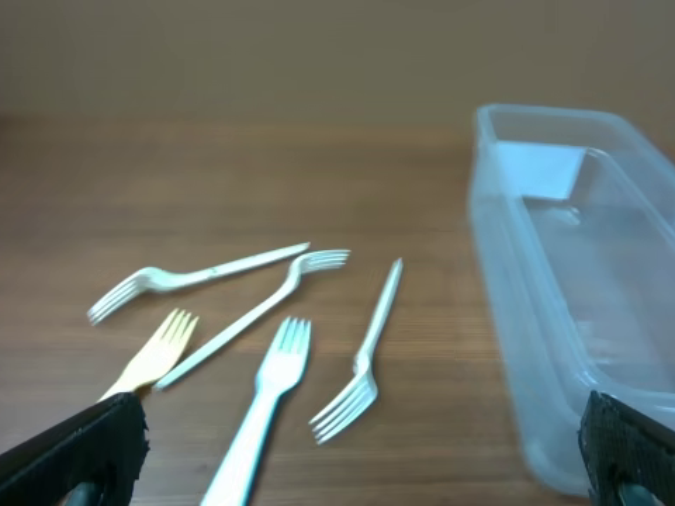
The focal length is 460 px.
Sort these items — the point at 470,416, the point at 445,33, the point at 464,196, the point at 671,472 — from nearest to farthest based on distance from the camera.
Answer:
the point at 671,472 < the point at 470,416 < the point at 464,196 < the point at 445,33

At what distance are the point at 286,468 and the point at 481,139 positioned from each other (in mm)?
288

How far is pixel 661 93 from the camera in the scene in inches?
21.93

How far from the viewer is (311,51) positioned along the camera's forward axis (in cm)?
54.8

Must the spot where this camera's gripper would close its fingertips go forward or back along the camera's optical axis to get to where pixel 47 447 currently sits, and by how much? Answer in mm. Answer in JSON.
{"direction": "back", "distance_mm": 23}

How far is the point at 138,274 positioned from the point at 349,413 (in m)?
0.187

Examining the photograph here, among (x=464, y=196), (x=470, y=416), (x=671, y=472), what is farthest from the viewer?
(x=464, y=196)

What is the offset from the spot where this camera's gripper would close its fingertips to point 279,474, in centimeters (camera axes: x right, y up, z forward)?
(-3.5, -8.2, 14.6)

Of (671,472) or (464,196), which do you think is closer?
(671,472)

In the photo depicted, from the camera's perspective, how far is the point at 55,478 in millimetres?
72

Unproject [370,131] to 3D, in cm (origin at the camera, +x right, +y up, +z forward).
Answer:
(4.4, 15.9, 59.7)

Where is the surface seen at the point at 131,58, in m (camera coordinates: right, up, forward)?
(-0.248, 0.235, 0.564)

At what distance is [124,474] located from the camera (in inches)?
3.56

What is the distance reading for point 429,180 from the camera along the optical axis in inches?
19.59

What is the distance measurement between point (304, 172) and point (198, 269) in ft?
0.603

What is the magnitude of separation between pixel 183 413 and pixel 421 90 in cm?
46.8

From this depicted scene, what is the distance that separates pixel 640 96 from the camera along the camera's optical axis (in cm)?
56.0

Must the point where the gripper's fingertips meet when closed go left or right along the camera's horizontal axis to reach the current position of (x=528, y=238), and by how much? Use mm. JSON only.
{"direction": "right", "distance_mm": 104}

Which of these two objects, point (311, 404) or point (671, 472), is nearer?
point (671, 472)

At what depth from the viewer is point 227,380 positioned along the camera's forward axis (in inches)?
11.33

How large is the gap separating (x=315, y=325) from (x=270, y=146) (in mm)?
299

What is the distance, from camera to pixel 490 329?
322 mm

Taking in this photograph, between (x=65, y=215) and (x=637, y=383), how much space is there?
48.3 centimetres

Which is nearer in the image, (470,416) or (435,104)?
(470,416)

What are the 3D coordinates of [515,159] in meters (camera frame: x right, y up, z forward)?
(0.170, 0.090, 0.427)

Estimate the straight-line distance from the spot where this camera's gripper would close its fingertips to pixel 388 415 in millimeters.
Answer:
187

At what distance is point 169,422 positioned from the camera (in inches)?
10.43
